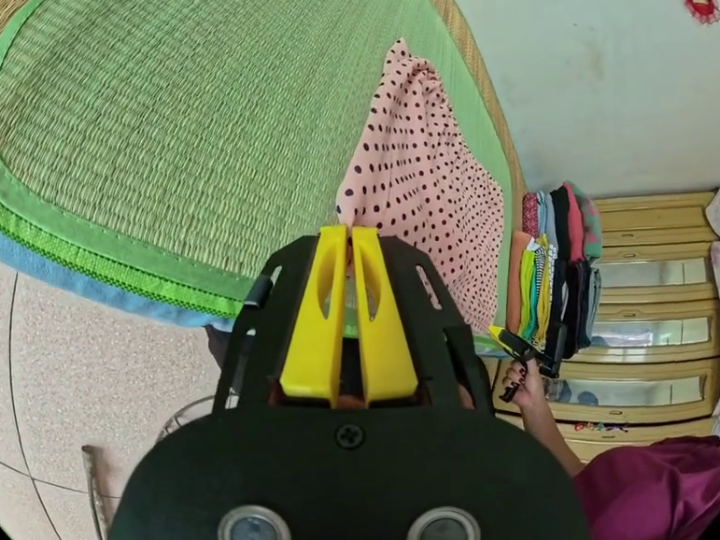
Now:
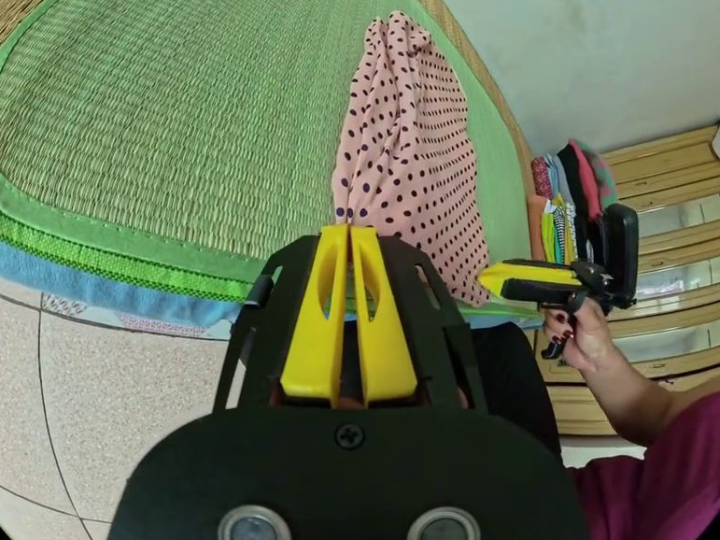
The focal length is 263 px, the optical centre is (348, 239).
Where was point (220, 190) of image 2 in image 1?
[221, 206]
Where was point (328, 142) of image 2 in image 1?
[331, 166]
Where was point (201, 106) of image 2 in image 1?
[212, 115]
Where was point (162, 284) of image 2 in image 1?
[155, 294]
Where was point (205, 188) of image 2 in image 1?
[207, 203]
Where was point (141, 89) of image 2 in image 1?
[154, 89]
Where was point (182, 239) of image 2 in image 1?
[178, 253]
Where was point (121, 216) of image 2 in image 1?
[121, 223]
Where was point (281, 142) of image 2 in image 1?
[286, 162]
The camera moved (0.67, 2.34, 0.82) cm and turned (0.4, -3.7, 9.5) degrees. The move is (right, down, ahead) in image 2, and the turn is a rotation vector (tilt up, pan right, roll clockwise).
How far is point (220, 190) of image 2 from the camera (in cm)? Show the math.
In image 1: (221, 206)
Lens distortion: too large to triangulate
Depth by eye ≈ 14.8 cm
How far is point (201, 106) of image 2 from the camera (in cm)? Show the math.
In image 1: (212, 115)
Lens distortion: too large to triangulate
Depth by eye ≈ 14.4 cm
